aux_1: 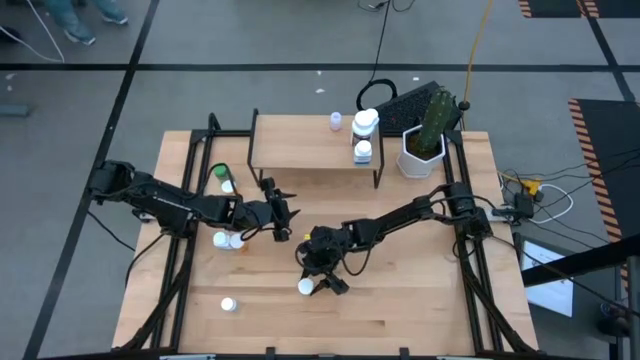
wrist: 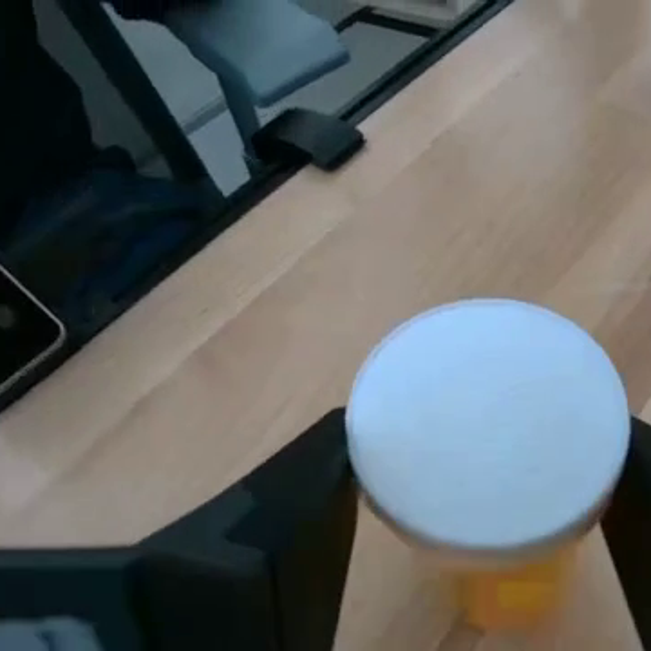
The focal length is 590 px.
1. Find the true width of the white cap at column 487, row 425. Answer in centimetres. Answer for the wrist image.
4.2 centimetres
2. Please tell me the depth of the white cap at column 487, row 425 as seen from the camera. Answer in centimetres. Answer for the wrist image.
8.8 centimetres
